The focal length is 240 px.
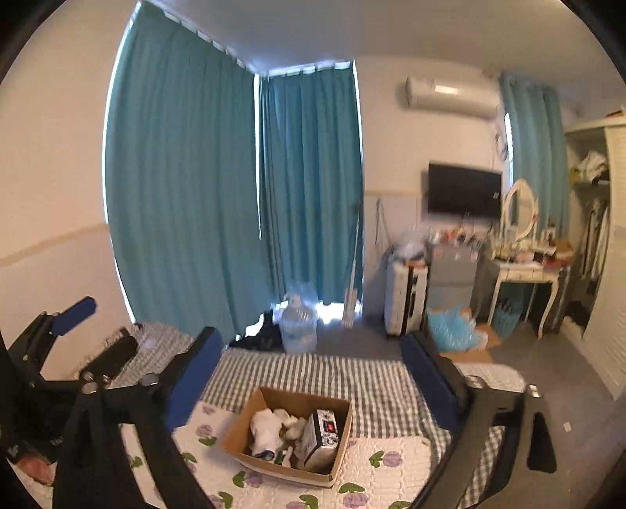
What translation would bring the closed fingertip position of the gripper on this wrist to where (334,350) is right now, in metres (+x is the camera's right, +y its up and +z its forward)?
(0.168, -0.648, 1.667)

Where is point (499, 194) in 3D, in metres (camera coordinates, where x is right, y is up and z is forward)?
(1.642, 0.597, 1.584)

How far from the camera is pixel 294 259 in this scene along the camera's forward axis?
2350 mm

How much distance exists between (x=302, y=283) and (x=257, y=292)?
0.423 meters

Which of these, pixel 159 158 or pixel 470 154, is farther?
pixel 470 154

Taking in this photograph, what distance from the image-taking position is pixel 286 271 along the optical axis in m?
2.392

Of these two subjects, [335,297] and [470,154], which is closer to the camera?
[470,154]

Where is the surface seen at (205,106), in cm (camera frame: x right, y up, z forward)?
(-72.1, 105.7, 126.2)

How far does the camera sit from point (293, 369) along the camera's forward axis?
26.80 inches

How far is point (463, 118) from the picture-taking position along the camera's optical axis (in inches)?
60.78

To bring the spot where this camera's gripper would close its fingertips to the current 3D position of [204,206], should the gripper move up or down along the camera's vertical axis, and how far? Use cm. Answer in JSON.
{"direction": "up", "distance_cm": 40.1}

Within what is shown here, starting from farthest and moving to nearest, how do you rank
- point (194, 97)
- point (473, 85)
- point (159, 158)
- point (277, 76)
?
point (277, 76), point (473, 85), point (194, 97), point (159, 158)

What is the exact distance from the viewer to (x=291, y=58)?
1.628 metres

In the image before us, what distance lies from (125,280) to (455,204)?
2.324m

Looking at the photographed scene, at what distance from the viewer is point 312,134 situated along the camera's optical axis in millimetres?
1994

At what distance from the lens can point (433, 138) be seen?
1685 mm

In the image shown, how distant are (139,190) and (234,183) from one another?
2.915 ft

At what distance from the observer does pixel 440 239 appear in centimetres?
168.0

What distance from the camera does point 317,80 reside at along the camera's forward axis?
1815mm

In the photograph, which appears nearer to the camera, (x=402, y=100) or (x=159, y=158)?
(x=159, y=158)

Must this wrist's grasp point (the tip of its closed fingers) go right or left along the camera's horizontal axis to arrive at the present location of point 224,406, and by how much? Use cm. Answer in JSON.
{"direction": "left", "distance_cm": 24.3}

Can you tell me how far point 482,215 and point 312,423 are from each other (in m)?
2.104

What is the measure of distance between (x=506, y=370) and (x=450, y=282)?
115.2 centimetres

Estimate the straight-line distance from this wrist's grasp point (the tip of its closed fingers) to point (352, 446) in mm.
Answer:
494

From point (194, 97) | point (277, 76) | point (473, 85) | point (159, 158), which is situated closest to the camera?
point (159, 158)

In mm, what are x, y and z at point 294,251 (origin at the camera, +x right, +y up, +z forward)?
(-176, 105, 2330)

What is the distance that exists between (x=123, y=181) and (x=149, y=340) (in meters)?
0.721
